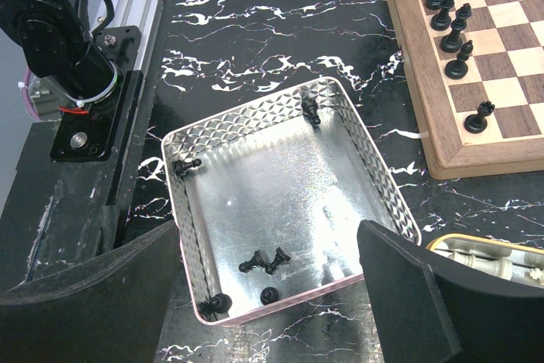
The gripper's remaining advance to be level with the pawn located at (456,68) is 0.188 metres.
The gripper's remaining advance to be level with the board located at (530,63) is 0.191 metres.
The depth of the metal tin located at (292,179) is 0.311 metres.
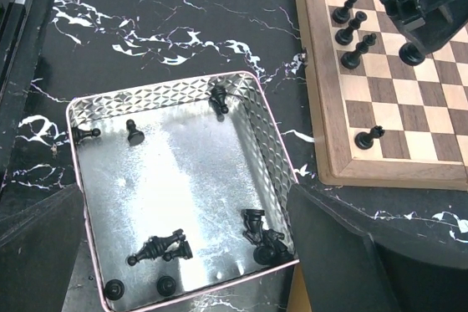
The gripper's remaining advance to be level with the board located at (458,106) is 0.194 metres.
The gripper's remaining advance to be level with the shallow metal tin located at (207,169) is 0.119 metres.
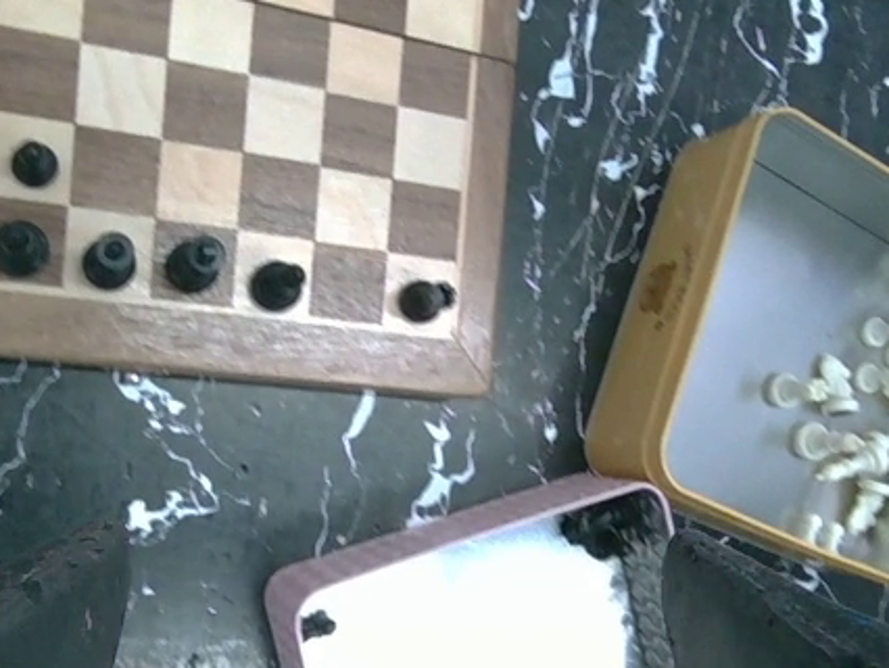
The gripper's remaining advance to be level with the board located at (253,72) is 0.247 metres.
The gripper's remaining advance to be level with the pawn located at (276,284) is 0.182 metres.
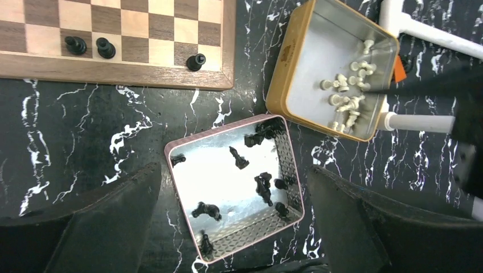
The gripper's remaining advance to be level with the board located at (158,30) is 0.214 metres.
